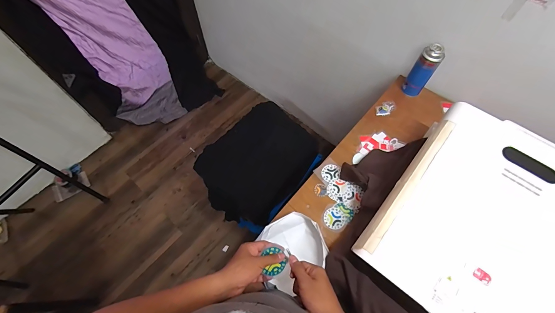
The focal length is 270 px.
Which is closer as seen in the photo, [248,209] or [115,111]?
[248,209]

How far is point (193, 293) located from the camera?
454 mm

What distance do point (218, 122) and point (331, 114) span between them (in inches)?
30.36

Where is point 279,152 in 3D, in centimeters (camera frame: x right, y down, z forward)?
(0.9, -1.8, 109.6)

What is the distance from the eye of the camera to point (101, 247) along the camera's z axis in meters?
1.450

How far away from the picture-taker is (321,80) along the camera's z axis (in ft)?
5.671

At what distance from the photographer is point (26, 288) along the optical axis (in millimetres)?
1336

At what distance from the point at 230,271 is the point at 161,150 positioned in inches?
56.65

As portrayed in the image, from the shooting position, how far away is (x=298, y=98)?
178.7 cm

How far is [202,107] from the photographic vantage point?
192.4 cm

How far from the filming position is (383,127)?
86.8cm

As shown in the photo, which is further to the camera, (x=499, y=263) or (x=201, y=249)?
(x=201, y=249)

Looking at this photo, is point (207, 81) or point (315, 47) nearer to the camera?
point (315, 47)

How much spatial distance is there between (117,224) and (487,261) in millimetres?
1655

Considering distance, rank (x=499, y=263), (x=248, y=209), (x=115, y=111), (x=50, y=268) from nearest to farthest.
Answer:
(x=499, y=263)
(x=248, y=209)
(x=50, y=268)
(x=115, y=111)

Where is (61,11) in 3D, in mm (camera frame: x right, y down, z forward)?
(-997, -666, 1221)

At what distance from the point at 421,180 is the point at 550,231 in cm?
27.1

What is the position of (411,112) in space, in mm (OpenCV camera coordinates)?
(453, -149, 896)

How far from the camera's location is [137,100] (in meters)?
1.745

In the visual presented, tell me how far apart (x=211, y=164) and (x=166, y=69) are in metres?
1.136

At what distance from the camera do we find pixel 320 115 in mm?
1782

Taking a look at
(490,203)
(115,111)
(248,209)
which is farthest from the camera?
(115,111)

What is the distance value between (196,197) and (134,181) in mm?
412
